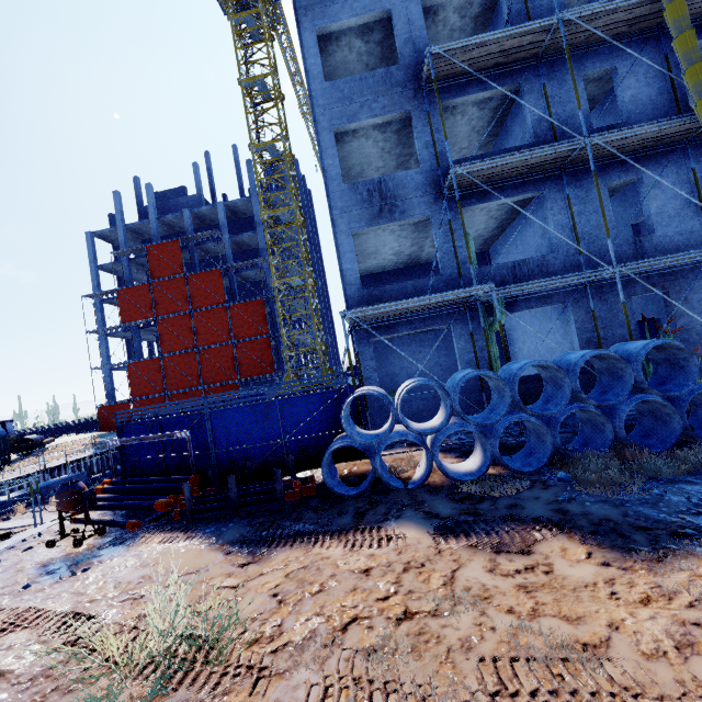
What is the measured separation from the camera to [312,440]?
9.39m

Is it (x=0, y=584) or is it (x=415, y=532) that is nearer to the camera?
(x=415, y=532)

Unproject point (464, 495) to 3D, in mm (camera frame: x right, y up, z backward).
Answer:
(2236, -2841, -6914)

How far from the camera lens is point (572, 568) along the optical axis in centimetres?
435

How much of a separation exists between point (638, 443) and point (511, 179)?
915 centimetres

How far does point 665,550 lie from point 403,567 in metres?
3.21

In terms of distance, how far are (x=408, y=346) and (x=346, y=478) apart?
42.1ft

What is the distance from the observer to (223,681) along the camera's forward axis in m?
3.52

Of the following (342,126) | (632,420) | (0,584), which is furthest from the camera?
(342,126)

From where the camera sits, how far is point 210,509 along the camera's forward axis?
310 inches

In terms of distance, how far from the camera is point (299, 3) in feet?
44.0

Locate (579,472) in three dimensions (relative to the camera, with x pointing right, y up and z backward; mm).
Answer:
(4088, -2166, -6273)

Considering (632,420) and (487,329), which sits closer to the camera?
(632,420)

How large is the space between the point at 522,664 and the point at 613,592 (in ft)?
4.97

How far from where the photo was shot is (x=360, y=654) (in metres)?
3.45

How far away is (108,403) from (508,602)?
43.2m

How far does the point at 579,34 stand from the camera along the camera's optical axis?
38.0ft

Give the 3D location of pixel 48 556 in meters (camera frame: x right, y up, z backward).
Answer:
(-6.24, -4.25, -7.25)

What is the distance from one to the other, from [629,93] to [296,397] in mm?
15209

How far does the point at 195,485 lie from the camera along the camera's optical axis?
948 cm

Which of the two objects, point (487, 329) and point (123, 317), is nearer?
point (487, 329)

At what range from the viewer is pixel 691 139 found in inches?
456

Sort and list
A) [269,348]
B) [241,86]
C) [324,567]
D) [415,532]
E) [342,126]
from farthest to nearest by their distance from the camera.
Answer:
[269,348] > [241,86] > [342,126] > [415,532] > [324,567]
